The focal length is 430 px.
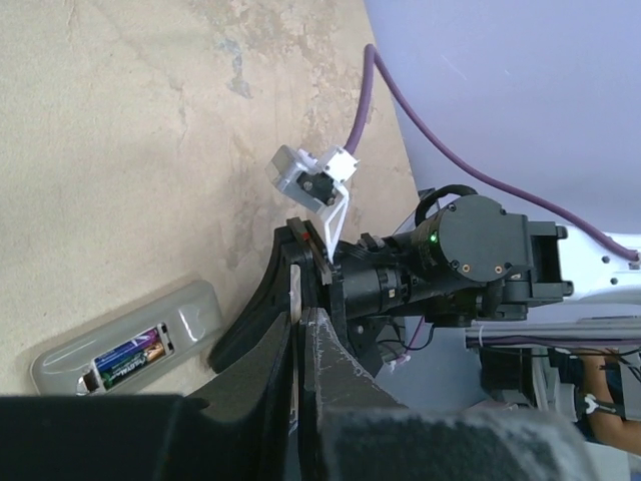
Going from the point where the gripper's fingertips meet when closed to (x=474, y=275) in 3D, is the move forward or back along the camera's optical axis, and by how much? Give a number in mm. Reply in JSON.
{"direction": "forward", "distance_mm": 119}

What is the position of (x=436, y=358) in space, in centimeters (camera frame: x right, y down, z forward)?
(19.6, 19.9, 72.3)

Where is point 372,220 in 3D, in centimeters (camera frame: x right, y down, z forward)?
(7.2, -2.7, 60.2)

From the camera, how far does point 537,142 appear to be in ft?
2.20

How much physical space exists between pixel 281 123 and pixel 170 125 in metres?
0.14

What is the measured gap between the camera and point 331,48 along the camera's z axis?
0.57 meters

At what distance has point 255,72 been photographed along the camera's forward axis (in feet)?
1.43

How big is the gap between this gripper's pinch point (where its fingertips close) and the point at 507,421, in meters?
0.12

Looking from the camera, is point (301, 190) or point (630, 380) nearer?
point (301, 190)

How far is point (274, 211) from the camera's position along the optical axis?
1.431 feet

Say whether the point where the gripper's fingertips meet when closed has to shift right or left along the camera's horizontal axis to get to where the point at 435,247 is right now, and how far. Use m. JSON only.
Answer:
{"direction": "right", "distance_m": 0.078}

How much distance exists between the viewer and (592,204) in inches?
26.19

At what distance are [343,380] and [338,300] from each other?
213mm

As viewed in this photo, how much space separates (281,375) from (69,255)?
231mm

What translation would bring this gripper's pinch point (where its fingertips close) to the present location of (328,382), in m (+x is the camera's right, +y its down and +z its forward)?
(0.007, 0.003, -0.062)

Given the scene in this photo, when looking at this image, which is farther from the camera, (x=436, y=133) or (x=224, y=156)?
(x=436, y=133)

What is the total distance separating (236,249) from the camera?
387 millimetres

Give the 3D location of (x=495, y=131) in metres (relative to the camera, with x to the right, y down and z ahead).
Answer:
(0.284, -0.176, 0.693)

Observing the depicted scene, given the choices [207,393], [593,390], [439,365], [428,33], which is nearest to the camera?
[207,393]

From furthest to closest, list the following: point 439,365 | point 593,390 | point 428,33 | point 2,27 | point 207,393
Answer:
point 593,390
point 439,365
point 428,33
point 2,27
point 207,393

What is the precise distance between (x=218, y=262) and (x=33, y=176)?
0.493ft

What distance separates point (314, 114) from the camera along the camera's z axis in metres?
0.52

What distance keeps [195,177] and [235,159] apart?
2.09 inches

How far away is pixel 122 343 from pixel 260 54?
0.32 meters

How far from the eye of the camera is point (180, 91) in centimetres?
35.7

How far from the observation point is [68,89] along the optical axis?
28.2cm
